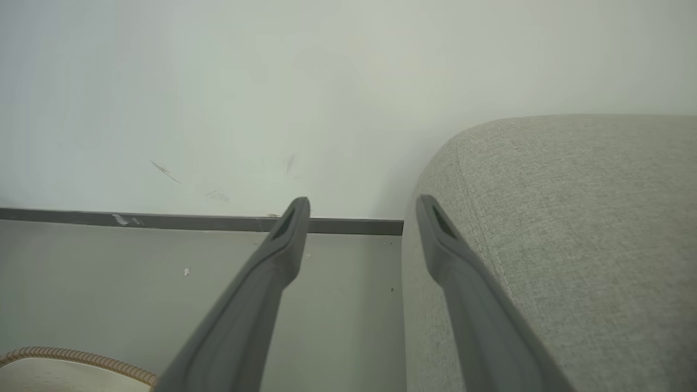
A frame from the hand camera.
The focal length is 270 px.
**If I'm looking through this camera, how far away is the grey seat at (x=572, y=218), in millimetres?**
150 millimetres.

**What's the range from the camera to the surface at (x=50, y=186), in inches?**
I'd estimate 22.3 inches.

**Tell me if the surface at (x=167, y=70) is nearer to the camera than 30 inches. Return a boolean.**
true

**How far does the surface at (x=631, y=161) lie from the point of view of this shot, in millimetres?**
That's 172 millimetres.

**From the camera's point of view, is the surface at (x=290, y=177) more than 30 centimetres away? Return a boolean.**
true

